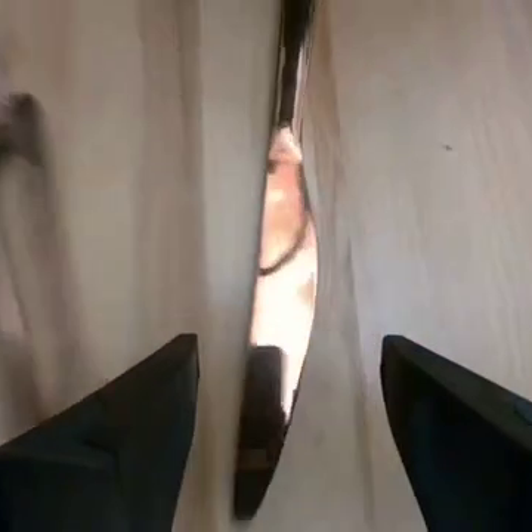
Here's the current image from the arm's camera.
> In the wrist camera's image, what's the vertical gap between the blade seen at (281, 235) and the gripper's pointing direction?
up by 1.1 centimeters
> would 2.4 centimeters of forward travel leave the gripper short of the blade seen at (281, 235)
A: No B: Yes
B
